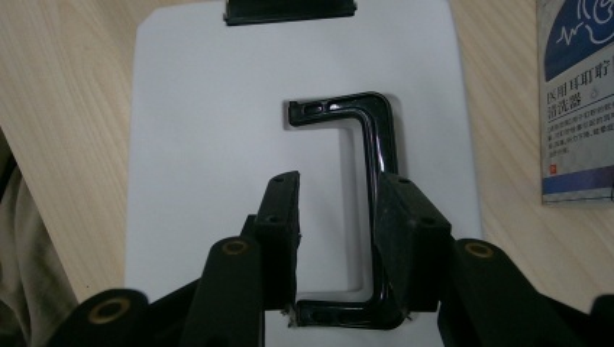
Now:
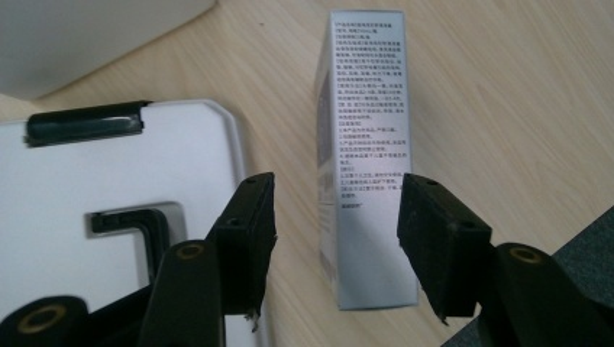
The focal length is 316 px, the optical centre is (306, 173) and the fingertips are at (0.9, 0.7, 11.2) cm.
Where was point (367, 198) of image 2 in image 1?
out of view
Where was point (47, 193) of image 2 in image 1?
[243, 75]
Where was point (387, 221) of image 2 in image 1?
out of view
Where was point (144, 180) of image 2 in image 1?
[354, 66]
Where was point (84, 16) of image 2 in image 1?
out of view
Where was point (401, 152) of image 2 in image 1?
out of view
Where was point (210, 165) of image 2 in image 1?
[434, 53]
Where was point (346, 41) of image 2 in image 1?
out of view
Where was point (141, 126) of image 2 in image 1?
[353, 8]
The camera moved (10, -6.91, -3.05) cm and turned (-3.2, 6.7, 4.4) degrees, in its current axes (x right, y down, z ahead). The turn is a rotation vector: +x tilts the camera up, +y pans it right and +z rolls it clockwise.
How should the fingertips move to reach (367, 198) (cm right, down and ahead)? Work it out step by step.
Match in image 1: out of view, so can't triangulate
Depth by eye ≈ 13.8 cm
Right of the camera = (x - centre x) · depth / focal length = (367 - 306) · 13.8 / 316 = 2.7 cm
Down from the camera = (y - centre y) · depth / focal length = (198 - 173) · 13.8 / 316 = 1.1 cm
From the fingertips = (right, down, depth) - fingertips = (2.7, 1.1, 13.8) - (0.9, 0.7, 11.2) = (1.8, 0.4, 2.6) cm
Between the fingers? no
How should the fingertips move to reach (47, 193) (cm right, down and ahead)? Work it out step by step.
Match in image 1: (243, 75)
Lens distortion: small
Without the rotation = (243, 75) rotated by (3.2, -6.7, -4.4) degrees = (193, 59)
Parallax in x = 193 - 47 = 146 px
Pixels from centre = 193 - 306 = -113 px
Depth = (focal length · move right - pixels from centre · move ahead) / parallax = (316 · 10 - (-113) · (-3.05)) / 146 = (3160 - 344.65) / 146 = 2815.35 / 146 = 19.3 cm
Right of the camera ≈ -16.0 cm
Down from the camera ≈ 1.2 cm
From the fingertips = (right, down, depth) - fingertips = (-16.0, 1.2, 19.3) - (0.9, 0.7, 11.2) = (-16.9, 0.5, 8.1) cm
Between the fingers? no
